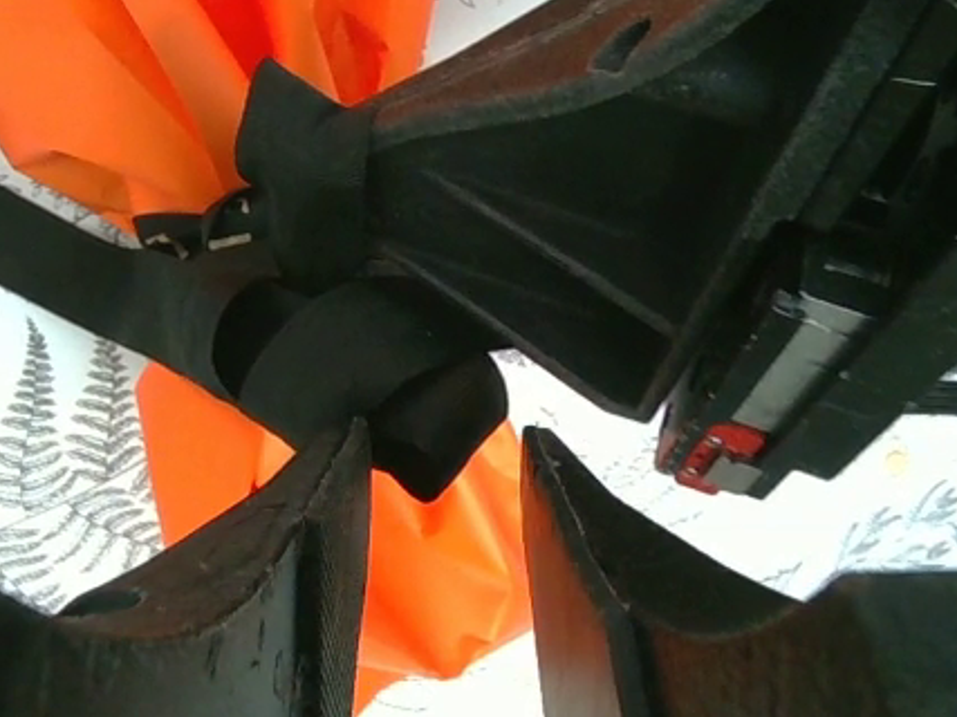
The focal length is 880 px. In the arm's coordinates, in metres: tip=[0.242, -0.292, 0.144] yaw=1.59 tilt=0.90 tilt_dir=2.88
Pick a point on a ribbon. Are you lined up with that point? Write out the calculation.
Ribbon: at (400, 395)
Going straight down, the gripper lands at: (433, 435)
Gap right in the image: about -0.007 m
Gap up in the image: about 0.007 m
Image right, in the arm's axes = (cos(yaw), sin(yaw)) = (cos(1.59), sin(1.59)) = (-0.019, 1.000)
Image up, in the arm's axes = (-sin(yaw), cos(yaw)) = (-1.000, -0.019)
Move = gap right * image right + gap up * image up = -0.007 * (-0.019, 1.000) + 0.007 * (-1.000, -0.019) = (-0.007, -0.007) m
Goal = tip + move = (0.242, -0.292) + (-0.007, -0.007) = (0.235, -0.299) m
Length of the move = sqrt((-0.007)^2 + (-0.007)^2) = 0.010 m
Lined up (within 0.02 m)? 0.010 < 0.02, so yes
